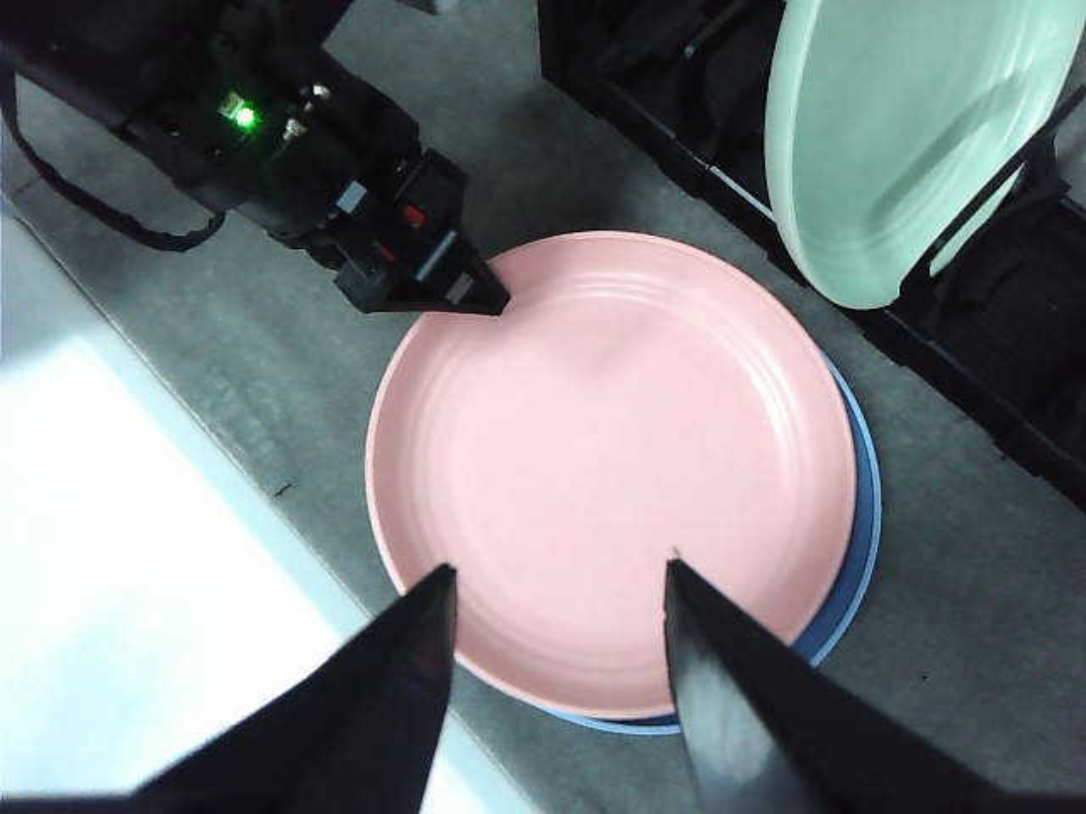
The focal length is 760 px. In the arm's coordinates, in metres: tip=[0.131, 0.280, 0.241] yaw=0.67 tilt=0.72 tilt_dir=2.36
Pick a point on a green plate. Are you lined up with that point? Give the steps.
Green plate: pixel (908, 138)
Going straight down, the gripper lands at: (602, 643)
Offset right in the picture ~ 0.138 m
Offset up in the picture ~ 0.215 m
Picture right, in the arm's axes = (cos(yaw), sin(yaw)) = (cos(0.67), sin(0.67)) = (0.784, 0.621)
Picture up, in the arm's axes = (-sin(yaw), cos(yaw)) = (-0.621, 0.784)
Move = offset right * picture right + offset up * picture up = 0.138 * (0.784, 0.621) + 0.215 * (-0.621, 0.784) = (-0.025, 0.254) m
Goal = tip + move = (0.131, 0.280) + (-0.025, 0.254) = (0.106, 0.534) m
Distance to move = sqrt((-0.025)**2 + 0.254**2) = 0.255 m
Lined up (within 0.02 m)? 0.255 >= 0.02, so no
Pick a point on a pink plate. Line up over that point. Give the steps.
Pink plate: pixel (611, 467)
Going straight down, the gripper lands at: (602, 643)
Offset right in the picture ~ 0.005 m
Offset up in the picture ~ 0.074 m
Picture right, in the arm's axes = (cos(yaw), sin(yaw)) = (cos(0.67), sin(0.67)) = (0.784, 0.621)
Picture up, in the arm's axes = (-sin(yaw), cos(yaw)) = (-0.621, 0.784)
Move = offset right * picture right + offset up * picture up = 0.005 * (0.784, 0.621) + 0.074 * (-0.621, 0.784) = (-0.042, 0.061) m
Goal = tip + move = (0.131, 0.280) + (-0.042, 0.061) = (0.089, 0.341) m
Distance to move = sqrt((-0.042)**2 + 0.061**2) = 0.074 m
Lined up before moving (within 0.02 m)? 0.074 >= 0.02, so no
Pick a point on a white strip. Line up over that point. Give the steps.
White strip: pixel (138, 562)
Going straight down, the gripper lands at: (602, 643)
Offset right in the picture ~ -0.206 m
Offset up in the picture ~ 0.033 m
Picture right, in the arm's axes = (cos(yaw), sin(yaw)) = (cos(0.67), sin(0.67)) = (0.784, 0.621)
Picture up, in the arm's axes = (-sin(yaw), cos(yaw)) = (-0.621, 0.784)
Move = offset right * picture right + offset up * picture up = -0.206 * (0.784, 0.621) + 0.033 * (-0.621, 0.784) = (-0.182, -0.102) m
Goal = tip + move = (0.131, 0.280) + (-0.182, -0.102) = (-0.051, 0.178) m
Distance to move = sqrt((-0.182)**2 + (-0.102)**2) = 0.209 m
Lined up before moving (within 0.02 m)? 0.209 >= 0.02, so no
